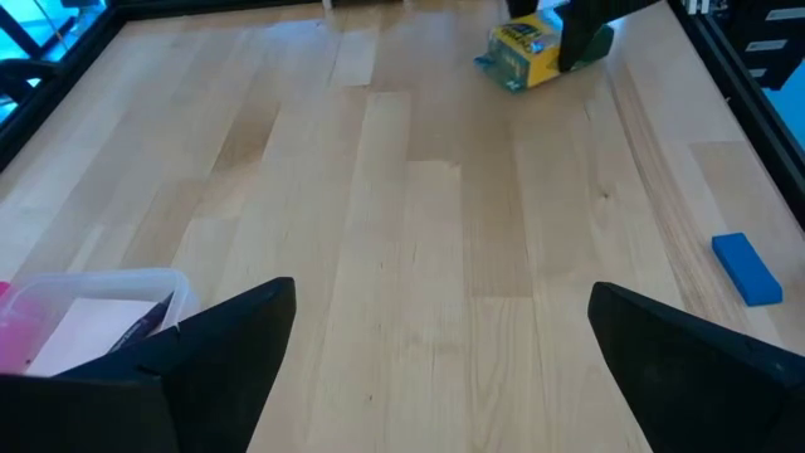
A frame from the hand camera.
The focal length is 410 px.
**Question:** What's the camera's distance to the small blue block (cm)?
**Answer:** 26.6 cm

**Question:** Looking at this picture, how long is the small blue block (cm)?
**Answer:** 5.1 cm

